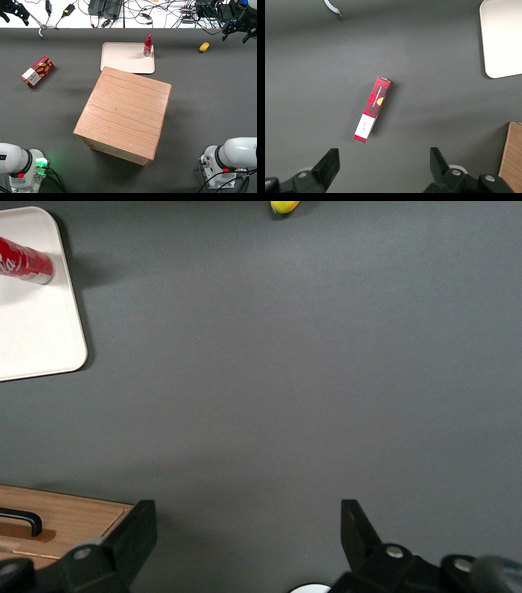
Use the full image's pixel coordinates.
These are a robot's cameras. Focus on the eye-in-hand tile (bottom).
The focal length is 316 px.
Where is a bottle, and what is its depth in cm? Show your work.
Position in the image: (24, 261)
Edge pixels: (21, 279), (28, 247)
Size in the image = sqrt((28 - 21)^2 + (279 - 247)^2) = 33 px
Physical size: about 4.9 cm
Depth = focal length * physical size / size in the image = 316 * 4.9 / 33 = 46.9 cm
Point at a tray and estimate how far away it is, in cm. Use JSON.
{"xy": [36, 332], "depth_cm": 53.3}
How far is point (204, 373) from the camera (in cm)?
55.4
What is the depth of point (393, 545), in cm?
9.6
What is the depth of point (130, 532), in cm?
11.7
